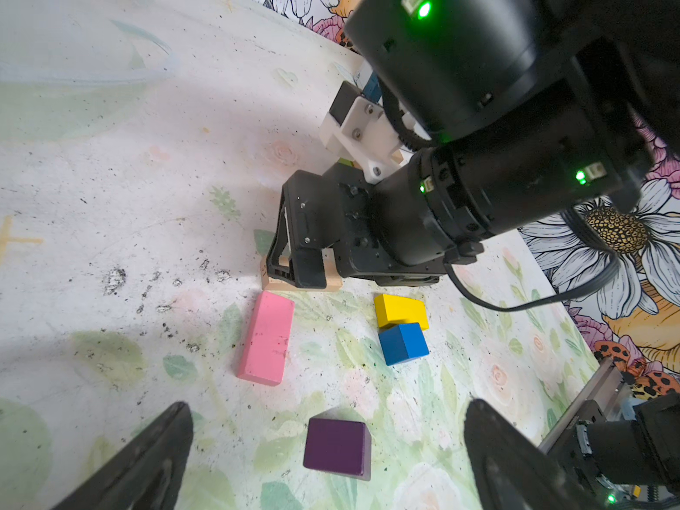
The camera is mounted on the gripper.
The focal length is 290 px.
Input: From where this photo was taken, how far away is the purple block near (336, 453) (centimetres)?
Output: 20.1
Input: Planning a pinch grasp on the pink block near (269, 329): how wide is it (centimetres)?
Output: 3.0
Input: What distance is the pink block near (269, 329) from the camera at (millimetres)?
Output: 219
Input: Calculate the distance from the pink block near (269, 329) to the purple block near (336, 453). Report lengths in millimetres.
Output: 91
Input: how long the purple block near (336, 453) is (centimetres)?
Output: 4.6
